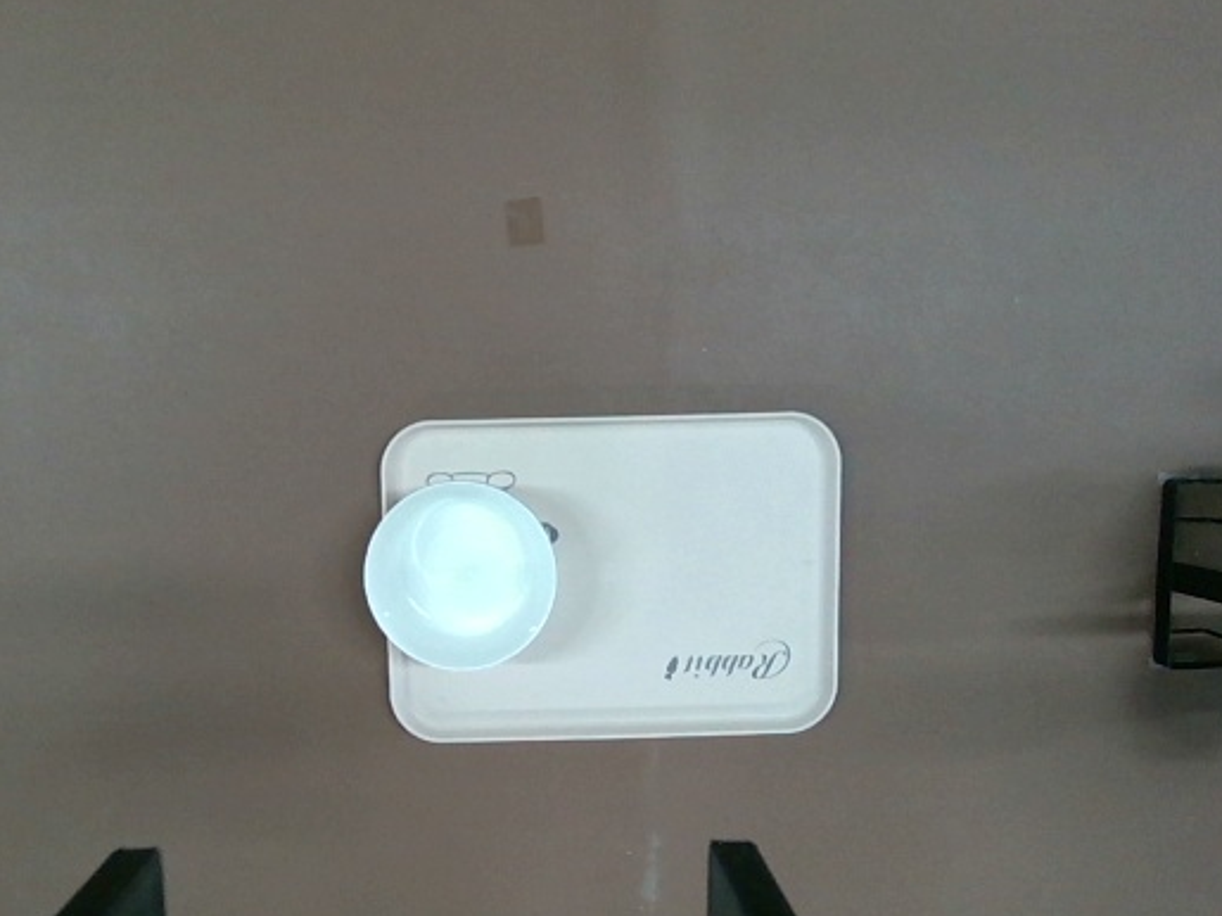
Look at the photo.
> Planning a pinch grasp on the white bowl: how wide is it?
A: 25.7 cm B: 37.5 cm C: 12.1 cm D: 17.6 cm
C
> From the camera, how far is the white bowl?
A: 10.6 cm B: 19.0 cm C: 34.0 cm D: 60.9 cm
D
